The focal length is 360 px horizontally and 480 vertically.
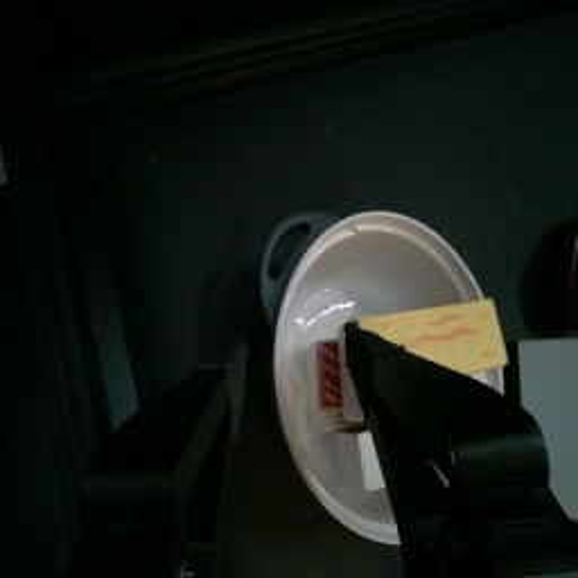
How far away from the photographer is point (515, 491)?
7.1cm

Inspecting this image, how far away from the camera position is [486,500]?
70 mm

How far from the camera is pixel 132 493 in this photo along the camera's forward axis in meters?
0.069

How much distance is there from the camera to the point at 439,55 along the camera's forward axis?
1.152ft

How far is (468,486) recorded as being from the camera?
0.071 m

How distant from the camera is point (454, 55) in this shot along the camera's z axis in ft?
1.155

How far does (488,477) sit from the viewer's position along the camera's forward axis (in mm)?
71

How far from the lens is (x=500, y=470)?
0.233ft
